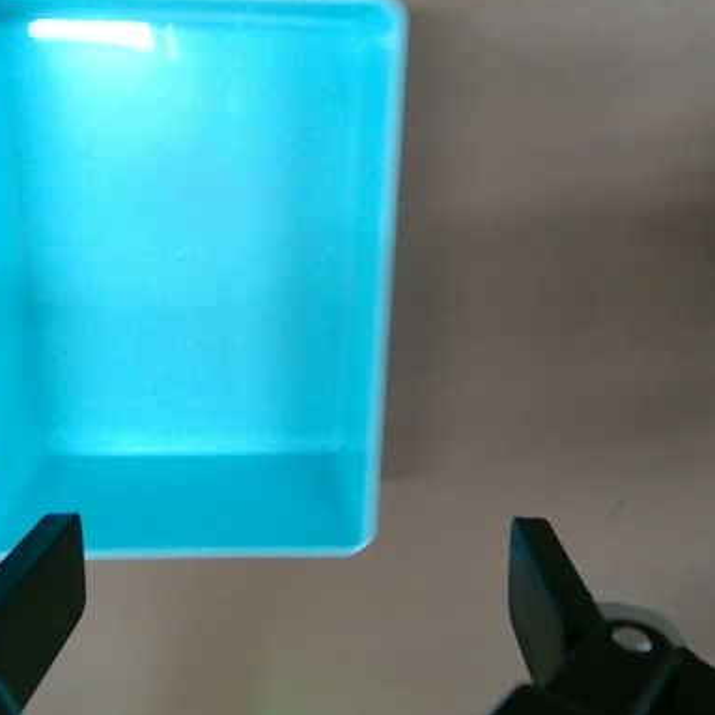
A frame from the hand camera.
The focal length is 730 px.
Q1. How far laterally do the gripper fingers have to travel to be aligned with the blue container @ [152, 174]? In centimeters, please.
A1. left 11.1 cm

Q2. Measured only along the gripper's pointing direction, how far away from the fingertips is the blue container? In centimeters, please.
A2. approx. 30.7 cm

Q3. Tool frame: the blue container's up/down offset from the tool axis? In centimeters, please.
A3. up 10.6 cm

